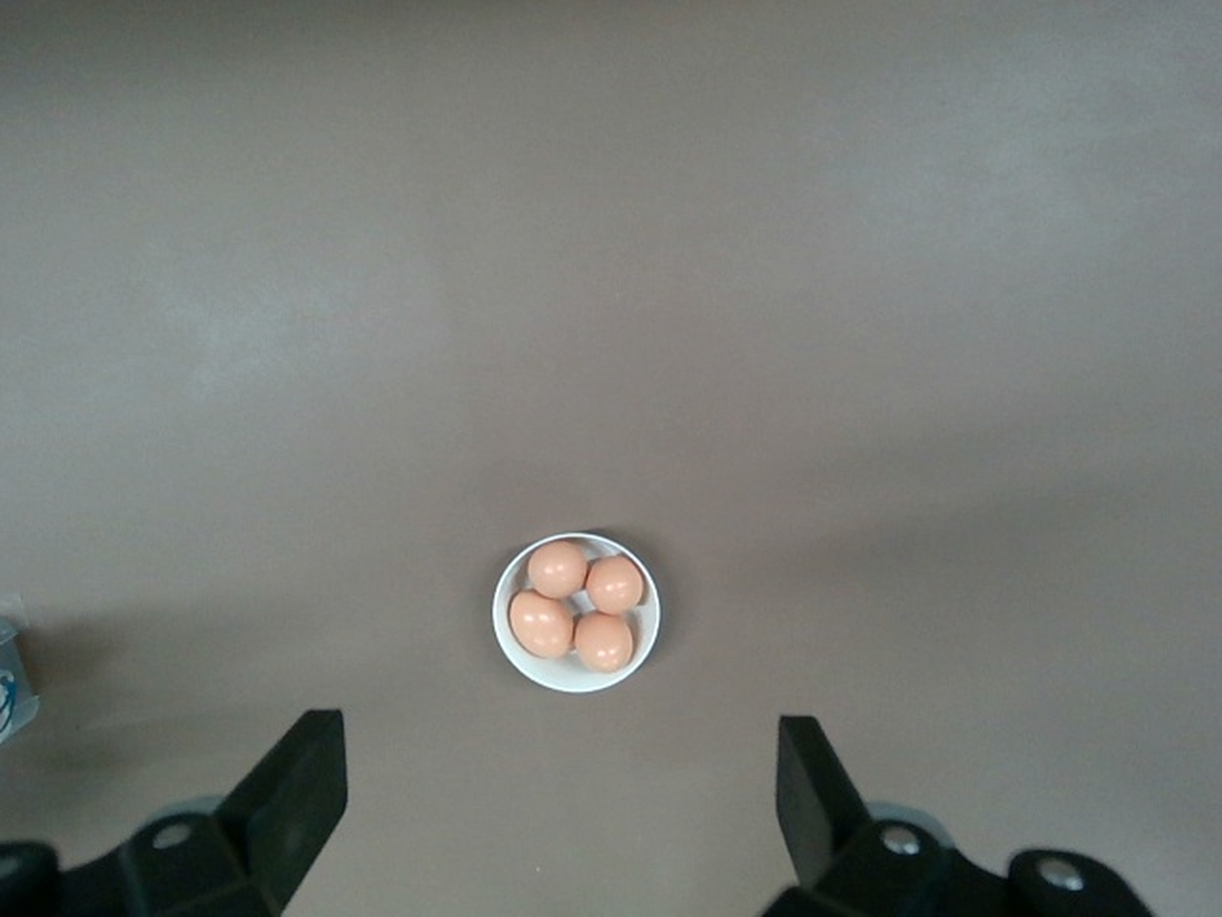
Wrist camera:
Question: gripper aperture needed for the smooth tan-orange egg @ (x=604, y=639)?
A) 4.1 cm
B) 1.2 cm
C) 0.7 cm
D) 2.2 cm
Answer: A

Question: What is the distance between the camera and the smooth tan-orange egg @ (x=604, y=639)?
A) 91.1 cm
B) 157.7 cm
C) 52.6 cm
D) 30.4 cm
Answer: C

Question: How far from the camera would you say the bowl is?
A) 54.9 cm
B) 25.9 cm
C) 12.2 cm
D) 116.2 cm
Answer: A

